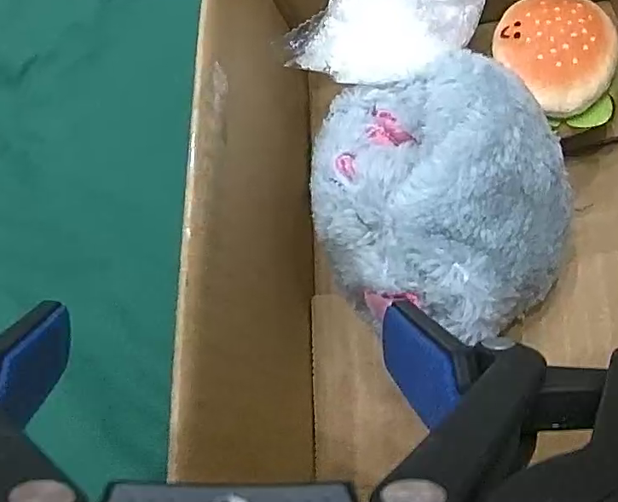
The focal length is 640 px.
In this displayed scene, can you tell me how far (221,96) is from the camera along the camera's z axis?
0.174 meters

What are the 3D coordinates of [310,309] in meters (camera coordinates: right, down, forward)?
(0.001, 0.021, 0.228)

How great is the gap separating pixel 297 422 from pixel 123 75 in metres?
0.219

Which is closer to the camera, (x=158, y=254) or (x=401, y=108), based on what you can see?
(x=401, y=108)

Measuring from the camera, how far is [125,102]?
0.318 metres

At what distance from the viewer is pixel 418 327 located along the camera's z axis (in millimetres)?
126

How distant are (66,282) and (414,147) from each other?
0.630 ft

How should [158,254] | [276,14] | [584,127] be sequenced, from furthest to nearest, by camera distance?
[158,254] > [276,14] > [584,127]

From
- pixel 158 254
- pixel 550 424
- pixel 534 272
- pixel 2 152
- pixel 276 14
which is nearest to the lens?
pixel 550 424

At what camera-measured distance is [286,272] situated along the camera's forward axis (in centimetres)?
20.8

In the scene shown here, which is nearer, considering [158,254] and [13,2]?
[158,254]

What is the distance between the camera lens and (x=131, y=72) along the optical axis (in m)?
0.324

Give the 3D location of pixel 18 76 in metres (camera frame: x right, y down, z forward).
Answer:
(-0.183, -0.108, 0.360)

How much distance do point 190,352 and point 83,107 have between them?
0.763ft

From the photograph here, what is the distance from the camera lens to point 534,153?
16.9cm

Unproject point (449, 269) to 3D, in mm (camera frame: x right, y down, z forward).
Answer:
(35, 5, 157)

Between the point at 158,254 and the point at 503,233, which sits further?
the point at 158,254

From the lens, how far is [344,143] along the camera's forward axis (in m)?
0.185

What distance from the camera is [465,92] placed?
17.2 cm

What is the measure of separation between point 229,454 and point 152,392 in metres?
0.110

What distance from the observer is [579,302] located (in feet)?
0.649

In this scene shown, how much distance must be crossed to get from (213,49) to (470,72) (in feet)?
0.248

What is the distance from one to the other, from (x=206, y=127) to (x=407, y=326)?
77mm
